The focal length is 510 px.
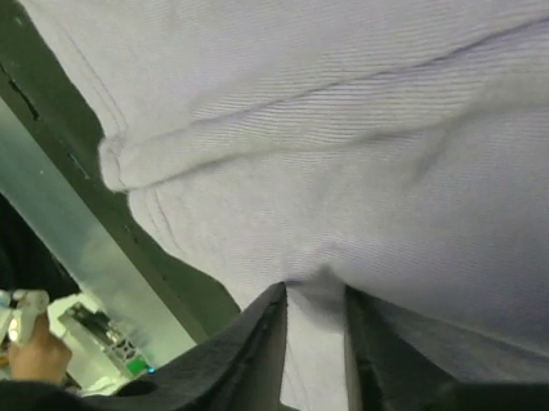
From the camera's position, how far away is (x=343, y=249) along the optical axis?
140mm

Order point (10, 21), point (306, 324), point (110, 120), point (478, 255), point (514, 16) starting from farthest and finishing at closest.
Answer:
point (10, 21)
point (110, 120)
point (306, 324)
point (478, 255)
point (514, 16)

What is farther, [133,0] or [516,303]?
[133,0]

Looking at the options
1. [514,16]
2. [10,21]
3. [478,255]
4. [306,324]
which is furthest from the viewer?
[10,21]

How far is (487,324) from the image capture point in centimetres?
12.1

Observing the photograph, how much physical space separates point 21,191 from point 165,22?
0.394 m

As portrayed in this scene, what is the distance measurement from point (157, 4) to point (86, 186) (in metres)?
0.173

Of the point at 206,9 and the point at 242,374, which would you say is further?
the point at 206,9

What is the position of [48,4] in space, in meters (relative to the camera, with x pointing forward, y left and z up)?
(0.185, 0.076, 0.068)

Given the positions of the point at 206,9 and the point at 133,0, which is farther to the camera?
the point at 133,0

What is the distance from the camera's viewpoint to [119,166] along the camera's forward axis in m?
0.208

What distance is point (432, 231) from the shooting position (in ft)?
0.383

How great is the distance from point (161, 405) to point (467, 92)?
0.075 meters

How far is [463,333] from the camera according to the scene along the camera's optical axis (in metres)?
0.124

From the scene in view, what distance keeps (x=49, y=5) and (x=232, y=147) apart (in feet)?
0.294

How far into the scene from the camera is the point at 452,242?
11.5cm

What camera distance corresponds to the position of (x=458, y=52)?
0.092 meters

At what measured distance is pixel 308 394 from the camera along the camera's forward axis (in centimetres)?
19.7

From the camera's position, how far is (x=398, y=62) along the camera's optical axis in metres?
0.102

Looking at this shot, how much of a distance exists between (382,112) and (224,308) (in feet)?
0.562

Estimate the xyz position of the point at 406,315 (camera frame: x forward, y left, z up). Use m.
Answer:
(0.129, -0.035, -0.029)

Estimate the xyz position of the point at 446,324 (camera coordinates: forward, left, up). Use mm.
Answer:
(127, -45, -31)

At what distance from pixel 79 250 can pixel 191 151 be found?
321 millimetres
